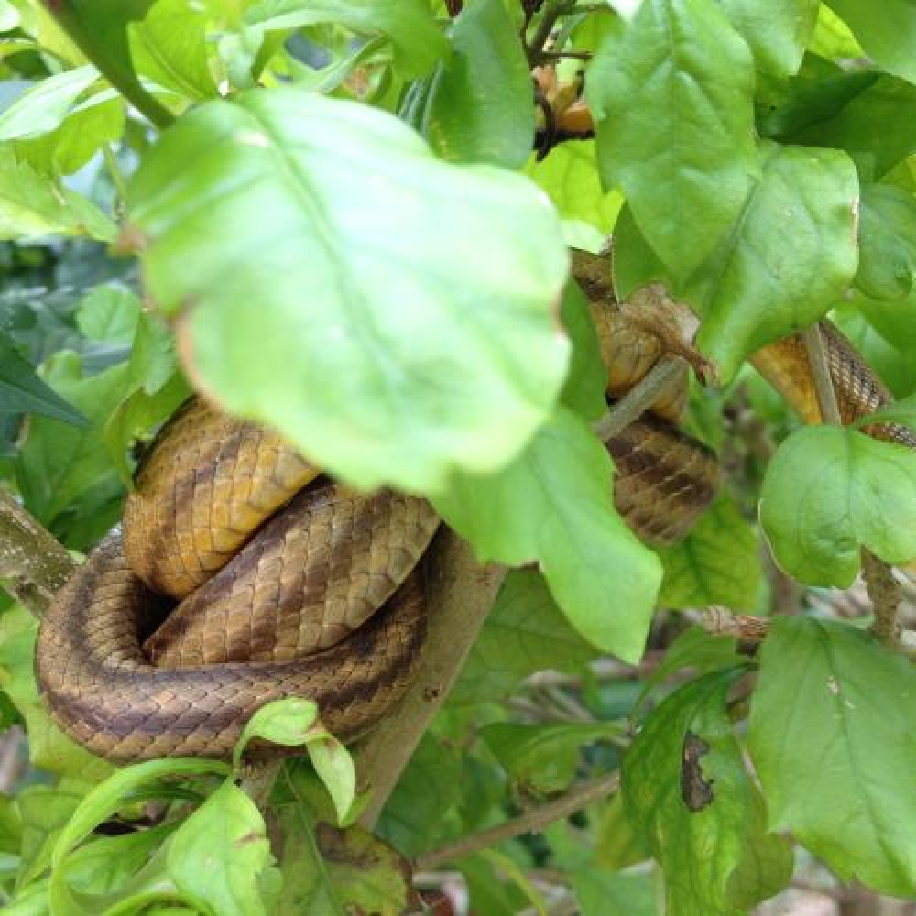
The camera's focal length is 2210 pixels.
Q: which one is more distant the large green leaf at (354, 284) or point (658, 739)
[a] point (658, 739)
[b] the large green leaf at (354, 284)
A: a
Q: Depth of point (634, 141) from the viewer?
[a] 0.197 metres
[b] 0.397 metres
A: b
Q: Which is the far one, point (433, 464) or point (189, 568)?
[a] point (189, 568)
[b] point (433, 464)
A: a
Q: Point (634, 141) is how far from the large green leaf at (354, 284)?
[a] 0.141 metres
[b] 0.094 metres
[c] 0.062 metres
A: b
